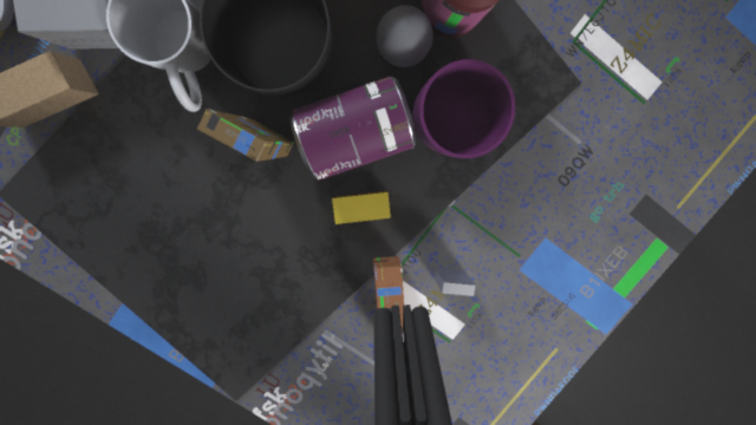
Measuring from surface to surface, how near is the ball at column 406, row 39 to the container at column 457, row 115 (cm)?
2.0
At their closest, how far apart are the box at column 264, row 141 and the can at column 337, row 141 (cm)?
1.2
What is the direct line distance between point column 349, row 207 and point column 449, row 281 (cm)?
13.5
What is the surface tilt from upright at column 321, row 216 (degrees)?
90
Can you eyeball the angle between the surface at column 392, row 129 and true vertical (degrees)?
69
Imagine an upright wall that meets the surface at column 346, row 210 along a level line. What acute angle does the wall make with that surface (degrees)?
90
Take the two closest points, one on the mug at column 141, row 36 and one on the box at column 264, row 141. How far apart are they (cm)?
4.0
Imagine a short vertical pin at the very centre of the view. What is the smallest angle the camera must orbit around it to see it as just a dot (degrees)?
10
